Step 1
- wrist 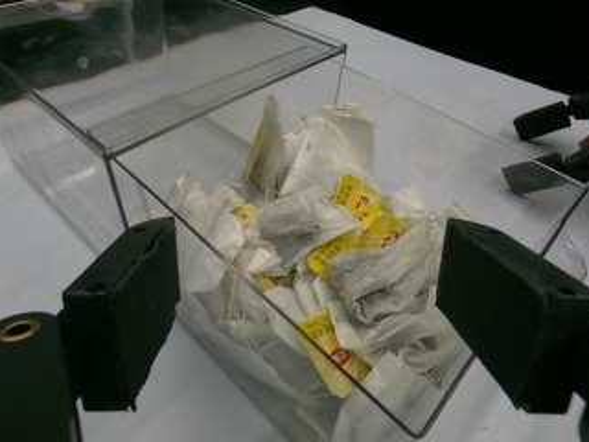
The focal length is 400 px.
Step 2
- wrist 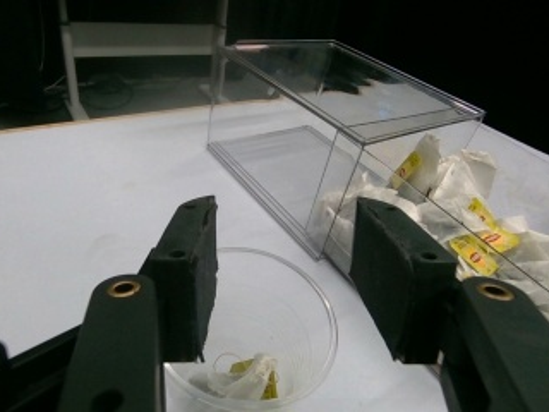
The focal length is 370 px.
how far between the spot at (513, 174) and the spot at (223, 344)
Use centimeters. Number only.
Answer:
26.2
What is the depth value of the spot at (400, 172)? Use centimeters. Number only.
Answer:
33.1
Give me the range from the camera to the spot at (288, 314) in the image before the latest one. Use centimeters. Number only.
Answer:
17.4
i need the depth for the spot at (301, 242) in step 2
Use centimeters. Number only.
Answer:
31.2
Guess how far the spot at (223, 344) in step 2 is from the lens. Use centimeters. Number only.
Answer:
22.8
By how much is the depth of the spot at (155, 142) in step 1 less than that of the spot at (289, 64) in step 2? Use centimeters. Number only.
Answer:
21.1
